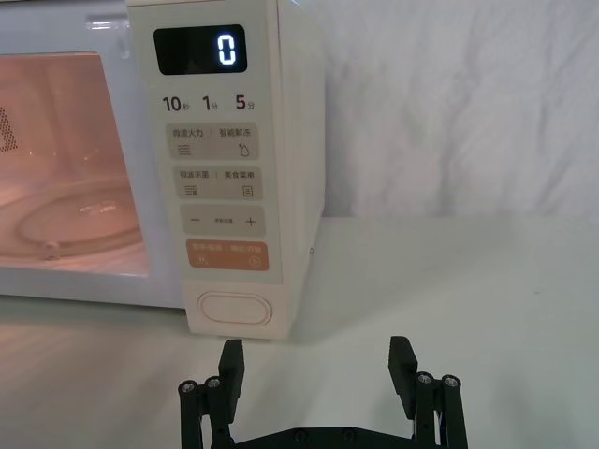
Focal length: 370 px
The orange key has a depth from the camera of 25.7 centimetres.
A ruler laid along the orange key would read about 5.8 centimetres.
